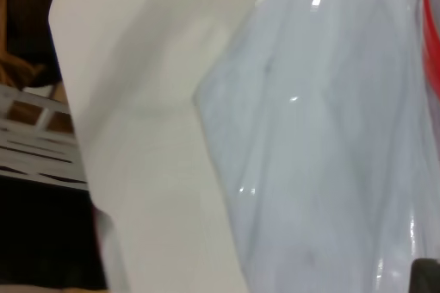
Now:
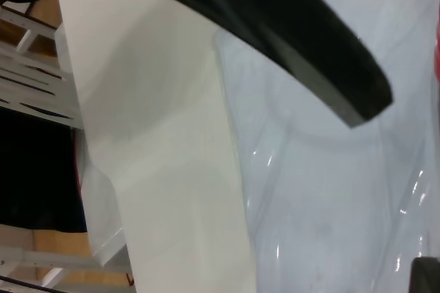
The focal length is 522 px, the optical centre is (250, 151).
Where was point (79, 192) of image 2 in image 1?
[100, 252]
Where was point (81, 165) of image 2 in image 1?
[100, 227]
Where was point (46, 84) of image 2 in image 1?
[63, 153]
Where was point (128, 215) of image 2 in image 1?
[127, 244]
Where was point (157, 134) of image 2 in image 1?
[147, 164]
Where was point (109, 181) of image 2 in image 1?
[110, 216]
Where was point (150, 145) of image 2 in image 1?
[142, 174]
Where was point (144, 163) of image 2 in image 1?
[138, 192]
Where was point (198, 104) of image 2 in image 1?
[180, 128]
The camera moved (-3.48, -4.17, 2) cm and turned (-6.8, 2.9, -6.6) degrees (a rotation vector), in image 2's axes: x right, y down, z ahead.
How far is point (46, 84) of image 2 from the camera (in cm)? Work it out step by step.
Match in image 1: (63, 153)
Lens distortion: small
With the camera's turn undone = (63, 153) rotated by (6.8, -2.9, 6.6) degrees = (35, 67)
Parallax in y = 67 - 84 = -17 px
Pixels from centre = 67 - 151 = -84 px
Depth = (focal length · move down - pixels from centre · move ahead) / parallax = (522 · (-4.17) - (-84) · 2) / (-17) = (-2176.74 - (-168)) / (-17) = -2008.74 / (-17) = 118.2 cm
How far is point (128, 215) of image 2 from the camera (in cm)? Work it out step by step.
Match in image 1: (127, 244)
Lens distortion: small
With the camera's turn undone = (127, 244) rotated by (6.8, -2.9, 6.6) degrees = (94, 166)
Parallax in y = 166 - 215 = -49 px
Pixels from centre = 166 - 151 = 15 px
Depth = (focal length · move down - pixels from centre · move ahead) / parallax = (522 · (-4.17) - 15 · 2) / (-49) = (-2176.74 - 30) / (-49) = -2206.74 / (-49) = 45.0 cm
